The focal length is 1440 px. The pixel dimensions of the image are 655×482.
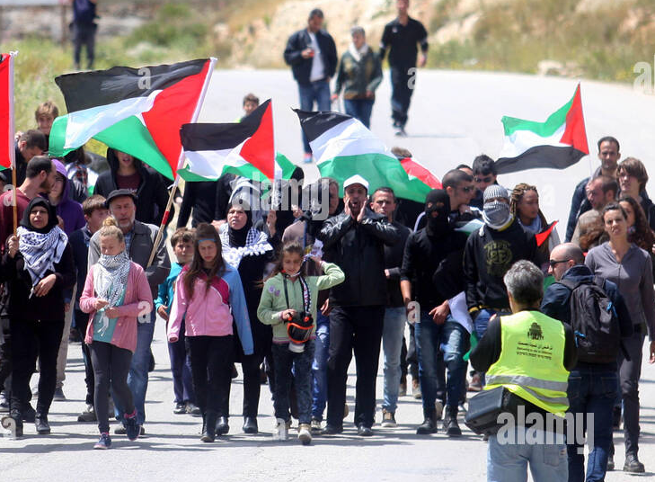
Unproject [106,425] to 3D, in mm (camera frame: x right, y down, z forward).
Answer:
(-1755, 1466, 11397)

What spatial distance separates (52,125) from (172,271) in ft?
6.01

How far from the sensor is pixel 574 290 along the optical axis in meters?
9.72

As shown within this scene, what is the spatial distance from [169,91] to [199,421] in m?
2.97

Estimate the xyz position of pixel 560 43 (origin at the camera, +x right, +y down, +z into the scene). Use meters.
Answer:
(5.73, -4.86, 35.73)

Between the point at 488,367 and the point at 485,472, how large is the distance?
2.87 metres

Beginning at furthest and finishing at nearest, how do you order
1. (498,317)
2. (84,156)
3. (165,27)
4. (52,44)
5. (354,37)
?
(165,27) → (52,44) → (354,37) → (84,156) → (498,317)

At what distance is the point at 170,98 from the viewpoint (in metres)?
13.0

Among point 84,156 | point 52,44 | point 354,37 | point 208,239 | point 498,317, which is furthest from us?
point 52,44

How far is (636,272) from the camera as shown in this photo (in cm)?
1086

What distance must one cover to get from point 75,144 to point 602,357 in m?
5.34

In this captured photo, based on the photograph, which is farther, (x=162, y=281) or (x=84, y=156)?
(x=84, y=156)

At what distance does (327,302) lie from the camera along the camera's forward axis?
12312mm

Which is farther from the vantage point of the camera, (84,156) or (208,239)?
(84,156)

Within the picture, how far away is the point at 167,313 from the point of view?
12.6m

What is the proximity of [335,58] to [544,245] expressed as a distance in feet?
33.8

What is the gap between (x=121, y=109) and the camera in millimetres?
12812

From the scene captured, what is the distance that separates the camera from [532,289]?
8.10 m

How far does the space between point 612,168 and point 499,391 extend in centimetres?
562

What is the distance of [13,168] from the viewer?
449 inches

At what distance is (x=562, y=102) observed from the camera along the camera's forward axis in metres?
27.7

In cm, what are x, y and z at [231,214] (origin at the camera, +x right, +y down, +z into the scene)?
(-83, -23, 1239)

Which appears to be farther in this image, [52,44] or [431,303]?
[52,44]
